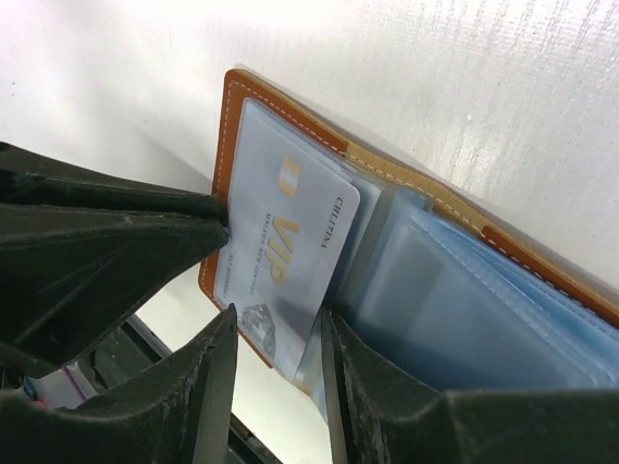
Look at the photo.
Query: To carry something from the wallet over to the whitish credit card at (292, 198), which direction in the camera image does the arm travel, right or left?
Result: Left
Query: Suppose the picture is mirrored left-to-right. Is the wallet then to the right or left of the whitish credit card at (292, 198)?
Result: Left
Query: After applying np.flipud to the image, which would appear higher, the whitish credit card at (292, 198) or the wallet?
Result: The wallet
